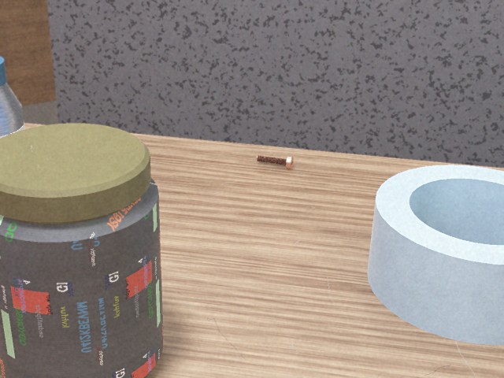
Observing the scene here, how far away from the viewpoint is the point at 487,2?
0.85 metres

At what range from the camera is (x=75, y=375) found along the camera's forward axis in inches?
12.80

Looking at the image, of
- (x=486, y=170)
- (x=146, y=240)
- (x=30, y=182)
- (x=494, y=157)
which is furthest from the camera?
(x=494, y=157)

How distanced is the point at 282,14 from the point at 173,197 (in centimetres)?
43.8

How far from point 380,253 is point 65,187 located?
0.611 feet

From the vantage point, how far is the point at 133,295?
32.3cm

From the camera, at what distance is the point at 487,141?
918 mm

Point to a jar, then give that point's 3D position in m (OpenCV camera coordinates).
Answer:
(79, 254), at (-0.068, 0.026, 0.299)

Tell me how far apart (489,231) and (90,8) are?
0.63 metres

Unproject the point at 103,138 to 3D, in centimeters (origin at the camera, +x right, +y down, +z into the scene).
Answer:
(-6.6, -2.2, 33.5)

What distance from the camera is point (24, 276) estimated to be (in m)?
0.30

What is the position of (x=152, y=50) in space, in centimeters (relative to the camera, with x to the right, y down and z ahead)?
(-12.4, -17.2, 94.0)

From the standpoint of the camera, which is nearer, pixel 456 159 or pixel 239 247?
pixel 239 247

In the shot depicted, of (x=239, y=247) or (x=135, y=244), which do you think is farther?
(x=239, y=247)

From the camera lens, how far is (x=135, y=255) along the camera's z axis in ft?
1.04

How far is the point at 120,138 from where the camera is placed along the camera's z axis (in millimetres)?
336

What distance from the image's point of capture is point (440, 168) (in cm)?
45.9

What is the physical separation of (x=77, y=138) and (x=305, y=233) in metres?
0.19
